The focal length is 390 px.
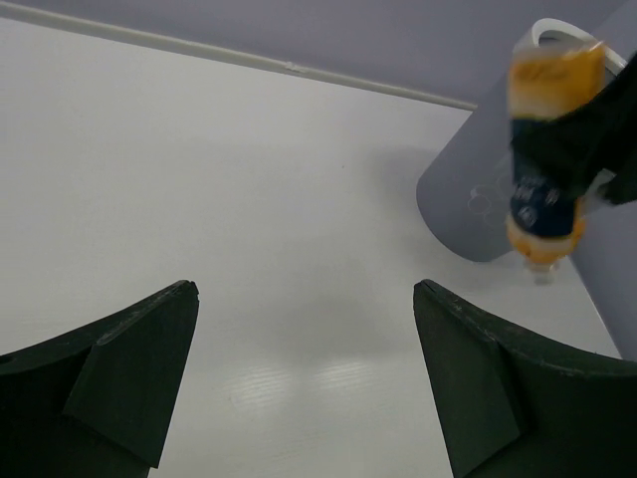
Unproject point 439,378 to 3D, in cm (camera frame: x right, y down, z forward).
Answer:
(3.7, 4.2, 12.0)

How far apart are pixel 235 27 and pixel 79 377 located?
0.67 m

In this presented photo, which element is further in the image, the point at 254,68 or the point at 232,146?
the point at 254,68

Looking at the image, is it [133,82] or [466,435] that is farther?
[133,82]

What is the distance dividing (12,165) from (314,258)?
352 mm

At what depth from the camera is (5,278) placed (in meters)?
0.36

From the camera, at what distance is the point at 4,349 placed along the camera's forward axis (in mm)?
338

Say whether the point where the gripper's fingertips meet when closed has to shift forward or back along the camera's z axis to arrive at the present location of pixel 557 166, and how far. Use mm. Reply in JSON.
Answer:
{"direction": "forward", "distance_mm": 132}

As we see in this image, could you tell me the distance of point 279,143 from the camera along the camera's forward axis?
581mm

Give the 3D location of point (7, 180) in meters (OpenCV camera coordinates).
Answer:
(-0.330, -0.067, 0.405)

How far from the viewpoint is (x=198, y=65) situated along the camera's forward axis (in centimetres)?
59.3

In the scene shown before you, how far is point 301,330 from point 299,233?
131 mm

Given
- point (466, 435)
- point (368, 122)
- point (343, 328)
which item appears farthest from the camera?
point (368, 122)

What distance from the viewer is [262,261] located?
478 mm

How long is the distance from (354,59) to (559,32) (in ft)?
1.12

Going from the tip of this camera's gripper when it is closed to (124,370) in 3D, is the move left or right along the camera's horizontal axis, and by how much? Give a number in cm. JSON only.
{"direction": "left", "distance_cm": 4.3}

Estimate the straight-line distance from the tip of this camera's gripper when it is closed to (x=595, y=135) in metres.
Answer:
0.22

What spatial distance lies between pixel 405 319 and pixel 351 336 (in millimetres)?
87

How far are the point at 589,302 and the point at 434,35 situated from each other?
1.853ft

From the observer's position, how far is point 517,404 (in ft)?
0.24

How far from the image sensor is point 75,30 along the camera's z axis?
21.29 inches

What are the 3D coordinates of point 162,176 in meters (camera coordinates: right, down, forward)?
(-0.196, -0.084, 0.478)

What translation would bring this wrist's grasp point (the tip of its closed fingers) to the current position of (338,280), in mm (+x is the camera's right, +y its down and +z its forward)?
(29, 30, 360)

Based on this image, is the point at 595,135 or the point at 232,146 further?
the point at 232,146

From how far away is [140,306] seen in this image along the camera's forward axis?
115 millimetres

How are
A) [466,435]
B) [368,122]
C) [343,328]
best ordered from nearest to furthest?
[466,435], [343,328], [368,122]

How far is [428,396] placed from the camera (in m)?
0.48
